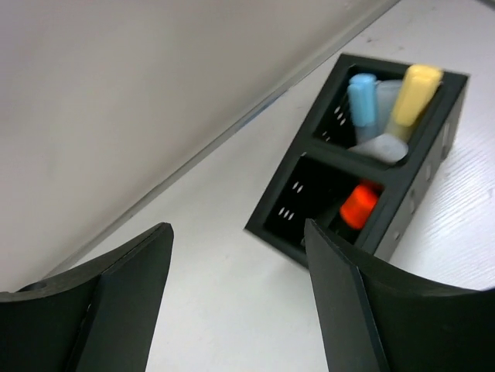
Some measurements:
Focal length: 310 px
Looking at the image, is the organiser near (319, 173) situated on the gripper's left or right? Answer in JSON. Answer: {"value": "right"}
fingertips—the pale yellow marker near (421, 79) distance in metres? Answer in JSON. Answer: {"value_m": 0.18}
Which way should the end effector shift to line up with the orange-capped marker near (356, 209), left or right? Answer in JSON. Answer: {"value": "right"}
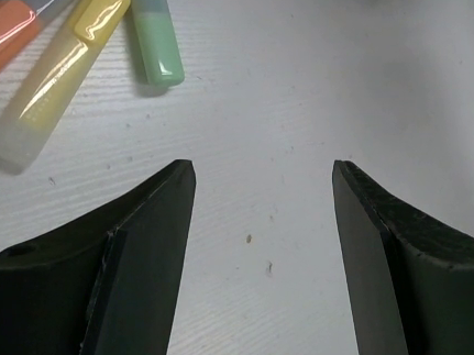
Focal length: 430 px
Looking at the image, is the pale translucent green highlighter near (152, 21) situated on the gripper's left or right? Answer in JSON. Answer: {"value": "left"}
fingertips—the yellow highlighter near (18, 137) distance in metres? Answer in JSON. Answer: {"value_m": 0.14}
